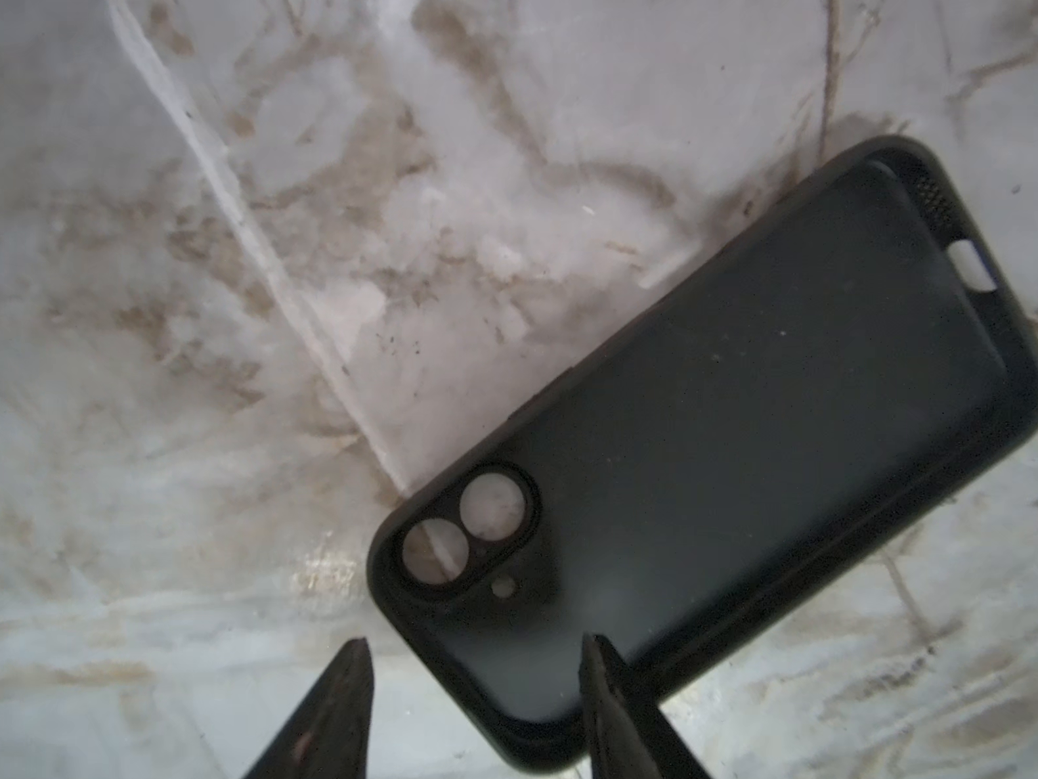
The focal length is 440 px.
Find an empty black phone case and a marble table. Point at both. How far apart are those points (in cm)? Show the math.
Empty black phone case: at (744, 423), depth ≈ 10.5 cm
Marble table: at (61, 341), depth ≈ 10.7 cm
Difference across the image ≈ 16.5 cm
Depth difference = 10.7 - 10.5 = 0.2 cm
Distance = √(difference across the image² + depth difference²) = √(16.5² + 0.2²) = 16.5 cm
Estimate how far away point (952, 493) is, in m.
0.109
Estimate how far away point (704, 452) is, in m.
0.106
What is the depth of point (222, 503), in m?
0.112
